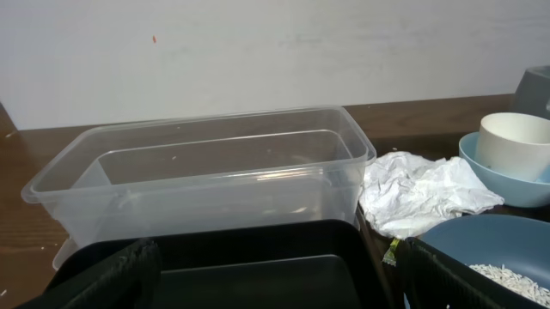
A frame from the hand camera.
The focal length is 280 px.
Please find the distance between the light-blue bowl at (526, 194) and the gripper's fingertips. I need it in centimetres. Roughly is fine.
Answer: 34
Seen from my wrist camera, is the rice above or below my line, and how far? I need it in centimetres. Roughly is fine. Count up as positive.
Answer: -13
How much left-right adjustment before the fingers are lined up with the rice? I need it in centimetres. Roughly is fine. Positive means right.
Answer: 21
I need the approach-axis distance from the fingertips to the rice. I need it in centimetres. Roughly is fine.
Answer: 10
